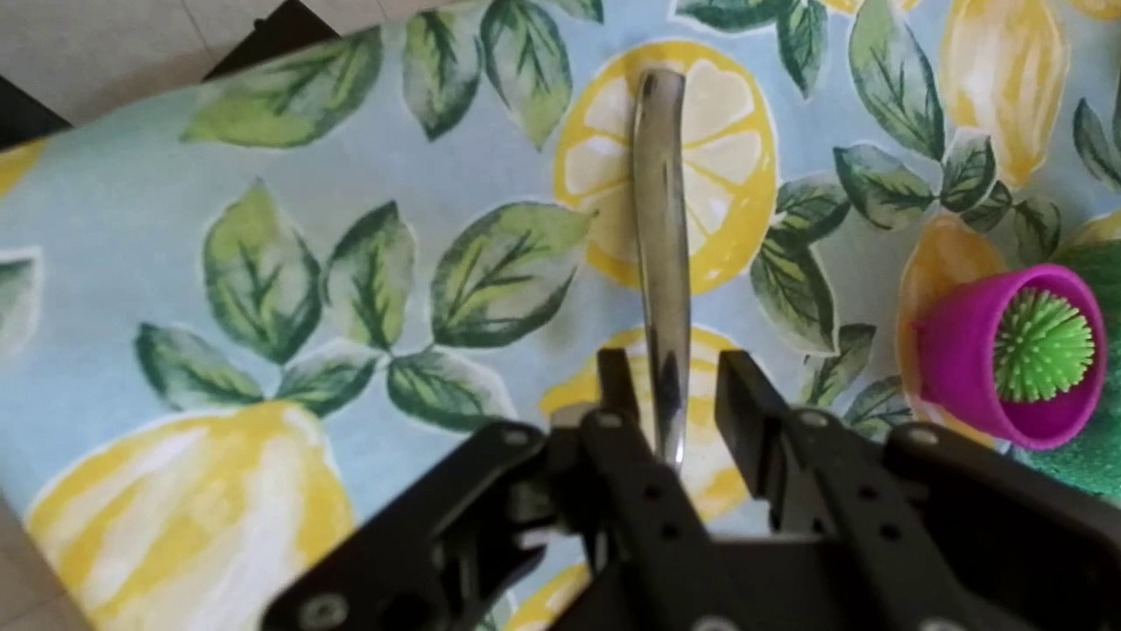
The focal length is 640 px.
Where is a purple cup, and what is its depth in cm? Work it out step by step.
Pixel: (955, 360)
Edge pixels: (1004, 273), (1022, 447)
Span in the image = sqrt((1022 - 1004)^2 + (447 - 273)^2) = 175 px
Actual span ≈ 5.5 cm
Distance from the camera = focal length * actual span / span in the image = 640 * 5.5 / 175 = 20.1 cm
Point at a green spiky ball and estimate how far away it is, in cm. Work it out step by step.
Pixel: (1041, 345)
Edge pixels: (1043, 290), (1043, 400)
Span in the image = 400 - 290 = 110 px
Actual span ≈ 3.6 cm
Distance from the camera = focal length * actual span / span in the image = 640 * 3.6 / 110 = 20.9 cm
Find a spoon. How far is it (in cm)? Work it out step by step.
Pixel: (666, 263)
Edge pixels: (640, 271), (689, 269)
Span in the image = sqrt((689 - 640)^2 + (271 - 269)^2) = 49 px
Actual span ≈ 1.5 cm
Distance from the camera = focal length * actual span / span in the image = 640 * 1.5 / 49 = 19.6 cm
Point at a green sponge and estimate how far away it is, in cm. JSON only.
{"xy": [1081, 469], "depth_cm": 23.4}
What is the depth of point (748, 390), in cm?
14.9
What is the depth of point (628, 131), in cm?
18.8
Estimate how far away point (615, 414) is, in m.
0.129
